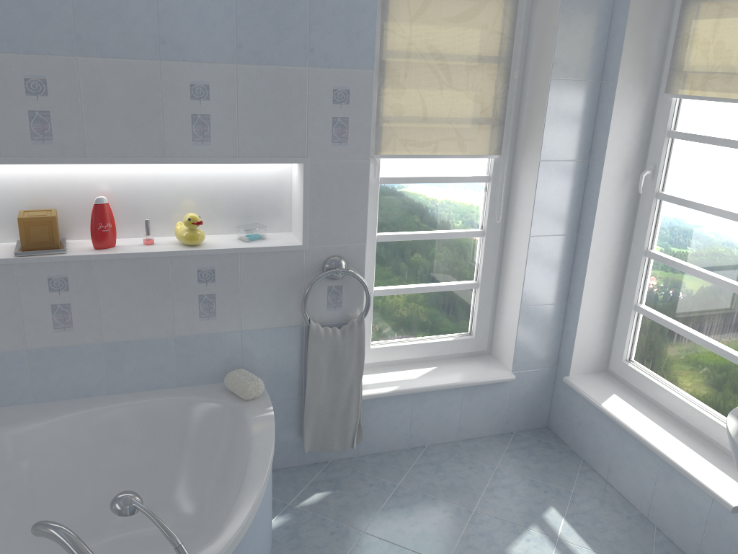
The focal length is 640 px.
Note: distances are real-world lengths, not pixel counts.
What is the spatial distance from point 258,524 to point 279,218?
119 centimetres

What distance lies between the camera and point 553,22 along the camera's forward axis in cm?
256

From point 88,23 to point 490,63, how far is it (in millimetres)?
1551

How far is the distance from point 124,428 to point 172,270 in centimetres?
61

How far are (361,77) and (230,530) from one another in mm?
1593

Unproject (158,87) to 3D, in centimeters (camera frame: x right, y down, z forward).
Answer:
(-71, -64, 215)

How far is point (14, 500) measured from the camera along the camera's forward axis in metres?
2.14

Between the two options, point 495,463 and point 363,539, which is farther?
point 495,463

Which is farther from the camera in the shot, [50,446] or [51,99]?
[50,446]

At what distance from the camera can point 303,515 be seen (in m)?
2.51

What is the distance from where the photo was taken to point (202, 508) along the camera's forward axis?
2.37 metres

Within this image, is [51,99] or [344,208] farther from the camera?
[344,208]

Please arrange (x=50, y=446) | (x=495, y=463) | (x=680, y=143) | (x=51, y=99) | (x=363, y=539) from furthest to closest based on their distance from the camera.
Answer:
(x=495, y=463)
(x=680, y=143)
(x=363, y=539)
(x=50, y=446)
(x=51, y=99)

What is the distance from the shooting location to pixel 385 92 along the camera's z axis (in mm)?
2580

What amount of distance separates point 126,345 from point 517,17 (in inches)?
80.9

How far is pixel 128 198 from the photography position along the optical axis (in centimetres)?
241

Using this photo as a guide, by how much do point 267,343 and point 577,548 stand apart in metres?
1.42

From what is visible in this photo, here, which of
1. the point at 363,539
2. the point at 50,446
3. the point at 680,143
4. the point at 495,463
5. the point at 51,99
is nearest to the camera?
the point at 51,99

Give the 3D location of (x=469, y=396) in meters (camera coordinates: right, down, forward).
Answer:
(0.47, 0.56, 2.99)

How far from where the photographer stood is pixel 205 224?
99.9 inches

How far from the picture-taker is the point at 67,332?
231cm

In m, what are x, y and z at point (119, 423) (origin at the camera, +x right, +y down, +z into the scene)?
(-0.93, 0.54, 2.37)

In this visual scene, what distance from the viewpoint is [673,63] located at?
8.35ft
